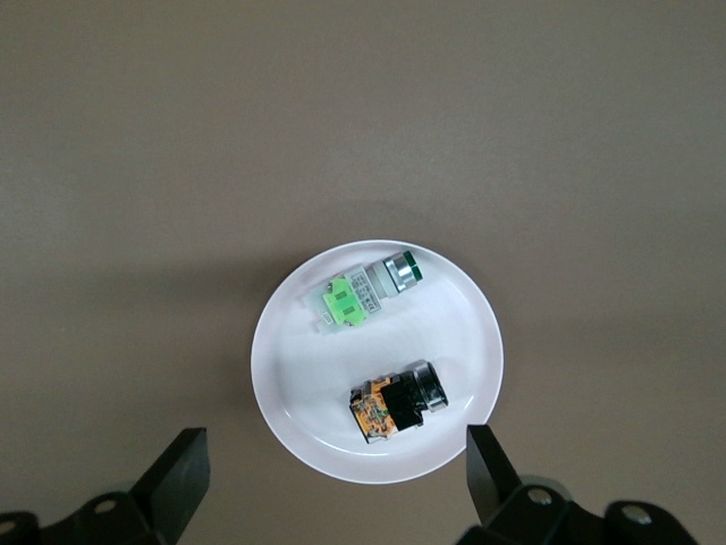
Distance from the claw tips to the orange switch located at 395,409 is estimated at 0.15 m.
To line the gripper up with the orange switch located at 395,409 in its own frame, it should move 0.03 m right and 0.05 m down.
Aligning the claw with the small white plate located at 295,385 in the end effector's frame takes 0.04 m left and 0.05 m down.
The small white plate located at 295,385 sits 0.18 m from the gripper's fingertips.
